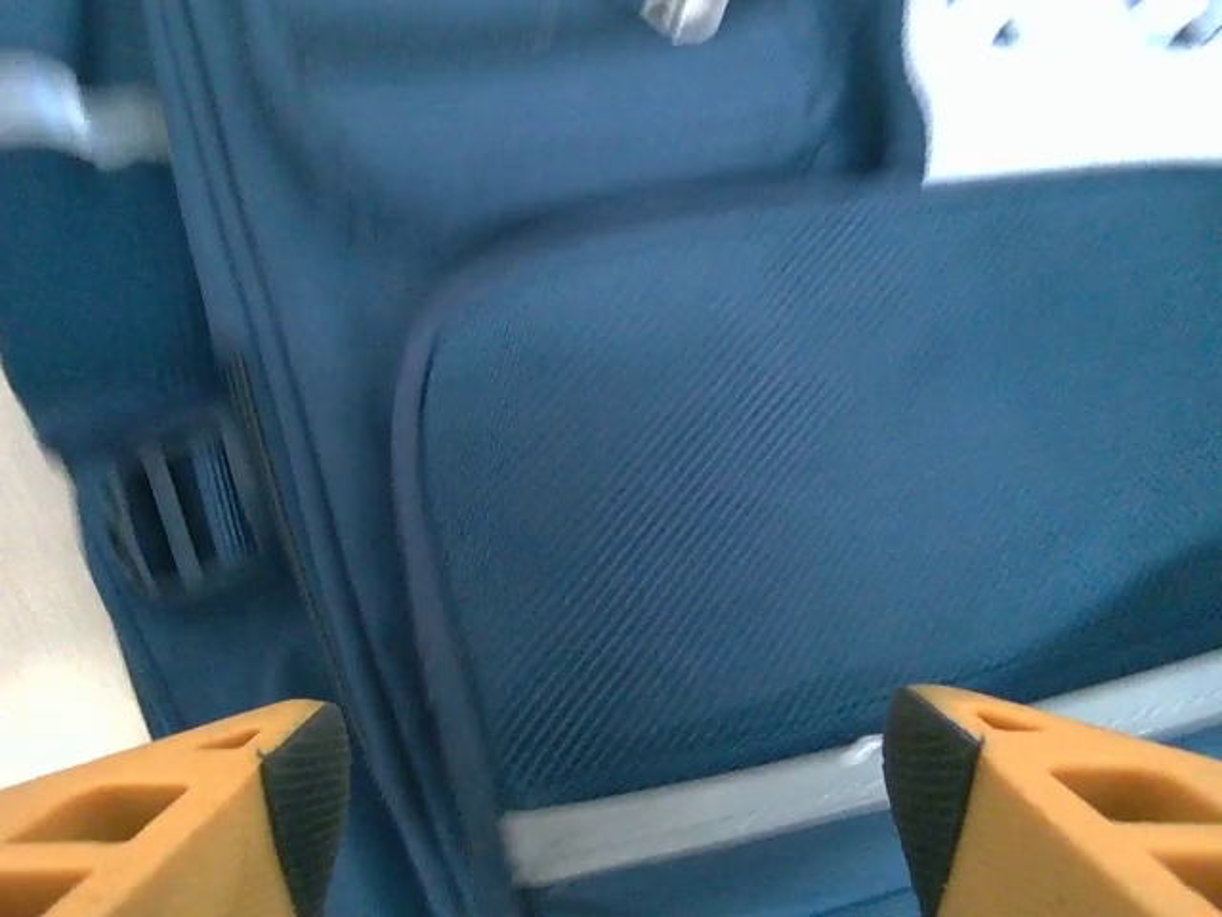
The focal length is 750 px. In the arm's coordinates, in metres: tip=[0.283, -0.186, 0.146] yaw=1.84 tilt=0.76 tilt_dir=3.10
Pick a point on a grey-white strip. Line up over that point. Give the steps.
Grey-white strip: pixel (562, 841)
Where the gripper would land: (565, 716)
Offset right in the picture ≈ 0.000 m
Offset up in the picture ≈ -0.020 m
Picture right, in the arm's axes = (cos(yaw), sin(yaw)) = (cos(1.84), sin(1.84)) = (-0.266, 0.964)
Picture up, in the arm's axes = (-sin(yaw), cos(yaw)) = (-0.964, -0.266)
Move = offset right * picture right + offset up * picture up = 0.000 * (-0.266, 0.964) + (-0.020) * (-0.964, -0.266) = (0.019, 0.005) m
Target = tip + move = (0.283, -0.186) + (0.019, 0.005) = (0.302, -0.181) m
Distance to move = sqrt(0.019^2 + 0.005^2) = 0.01965 m
Lined up to begin with (within 0.02 m)? 0.01965 < 0.02, so yes
